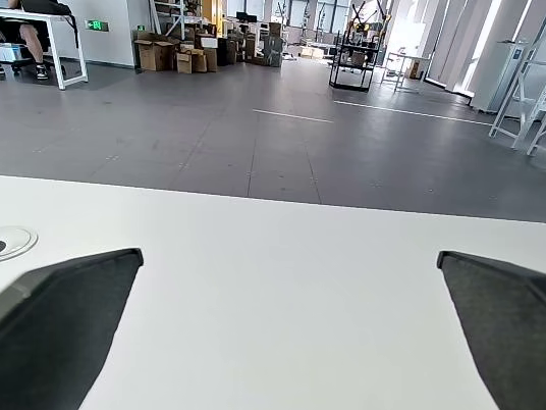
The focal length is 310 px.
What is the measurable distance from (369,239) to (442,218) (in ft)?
0.520

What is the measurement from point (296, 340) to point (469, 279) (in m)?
0.188

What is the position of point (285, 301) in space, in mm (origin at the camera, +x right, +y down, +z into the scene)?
(12, 89, 277)

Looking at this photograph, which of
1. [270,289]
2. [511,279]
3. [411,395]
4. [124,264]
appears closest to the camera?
[511,279]

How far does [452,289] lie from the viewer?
3.41 inches

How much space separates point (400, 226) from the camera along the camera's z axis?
1.399ft

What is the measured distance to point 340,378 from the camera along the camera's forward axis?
0.698ft

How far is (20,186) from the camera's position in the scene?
41.1 cm

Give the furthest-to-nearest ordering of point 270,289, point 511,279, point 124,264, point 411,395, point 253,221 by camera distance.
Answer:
point 253,221
point 270,289
point 411,395
point 124,264
point 511,279

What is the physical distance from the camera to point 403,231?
0.419m

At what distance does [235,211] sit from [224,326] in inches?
7.46

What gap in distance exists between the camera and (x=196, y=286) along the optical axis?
284 millimetres

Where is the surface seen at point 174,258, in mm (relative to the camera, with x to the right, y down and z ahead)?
(-100, 55, 318)

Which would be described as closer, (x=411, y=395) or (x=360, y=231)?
(x=411, y=395)

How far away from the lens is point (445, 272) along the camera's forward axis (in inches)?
3.59

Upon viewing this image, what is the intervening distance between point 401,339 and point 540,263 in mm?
281

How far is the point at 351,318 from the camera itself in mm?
266

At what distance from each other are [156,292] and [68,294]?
22.0 cm

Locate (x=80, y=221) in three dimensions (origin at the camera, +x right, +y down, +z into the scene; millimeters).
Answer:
(-212, 20, 357)

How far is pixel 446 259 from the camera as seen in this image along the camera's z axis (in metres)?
0.091

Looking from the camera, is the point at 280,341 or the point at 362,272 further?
the point at 362,272

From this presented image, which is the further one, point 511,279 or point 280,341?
point 280,341

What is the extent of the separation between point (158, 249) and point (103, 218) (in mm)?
88
